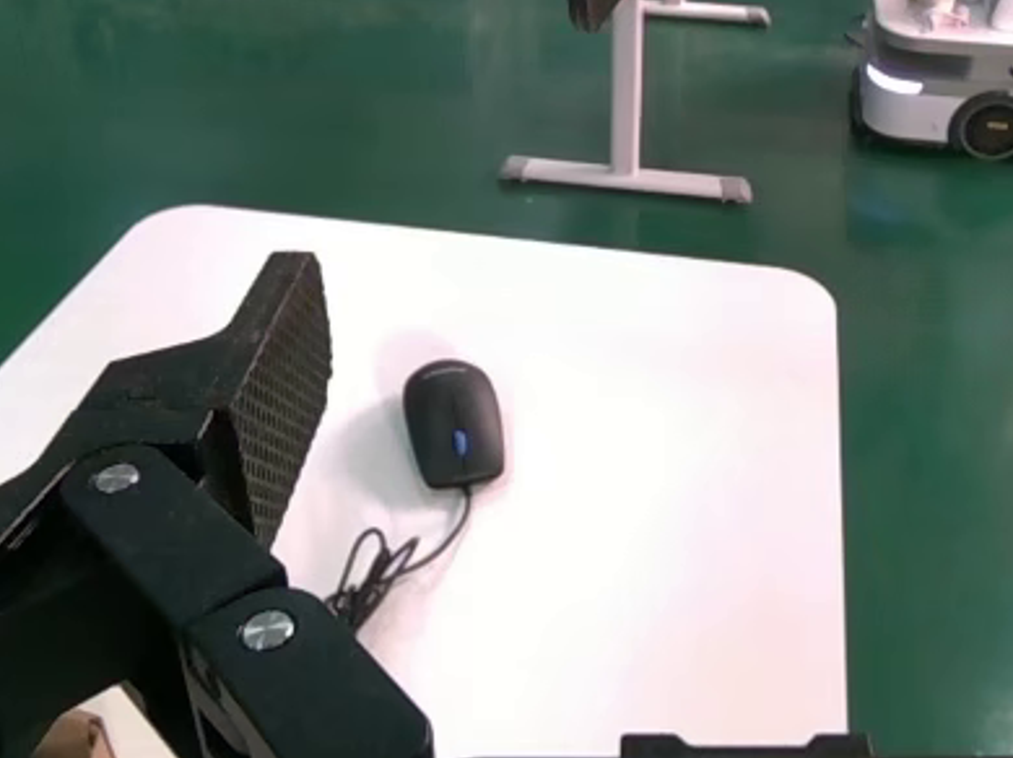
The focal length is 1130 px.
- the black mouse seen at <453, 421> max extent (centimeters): 7.6
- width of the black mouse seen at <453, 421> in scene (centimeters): 5.2
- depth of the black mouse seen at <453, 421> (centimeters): 64.1
